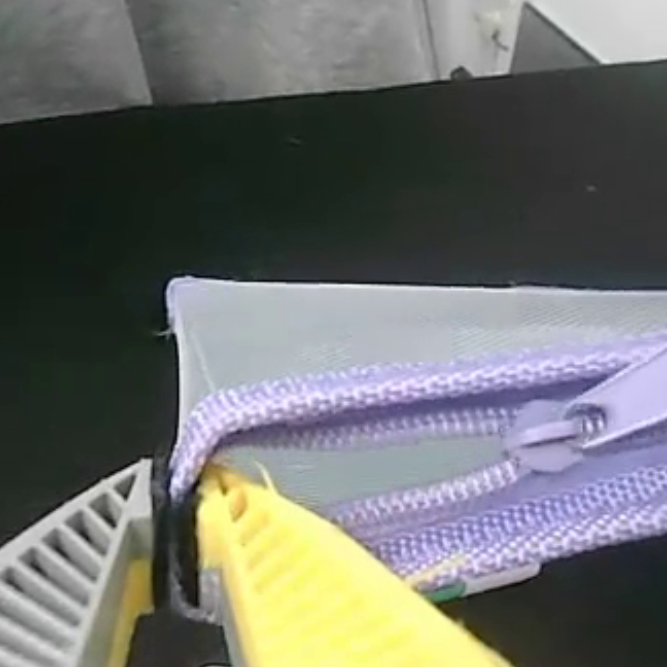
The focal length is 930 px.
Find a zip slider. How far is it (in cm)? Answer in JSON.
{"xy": [548, 437], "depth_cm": 15.9}
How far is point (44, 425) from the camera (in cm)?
31.3
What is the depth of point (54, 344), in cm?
34.3
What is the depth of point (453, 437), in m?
0.16
